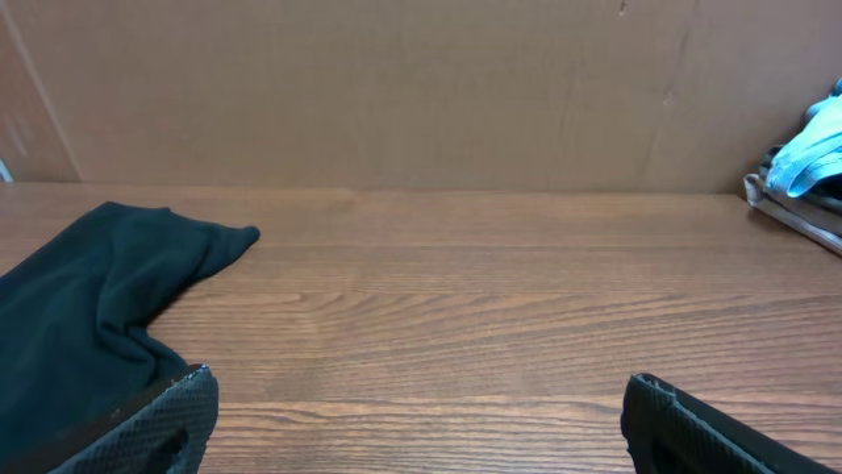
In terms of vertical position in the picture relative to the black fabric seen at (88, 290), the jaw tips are further down.
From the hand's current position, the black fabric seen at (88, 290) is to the left.
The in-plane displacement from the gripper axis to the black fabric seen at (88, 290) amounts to 11.2 in to the left and 5.0 in down.
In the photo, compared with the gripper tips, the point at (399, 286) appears higher.
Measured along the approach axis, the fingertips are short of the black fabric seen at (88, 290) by 9.2 in.
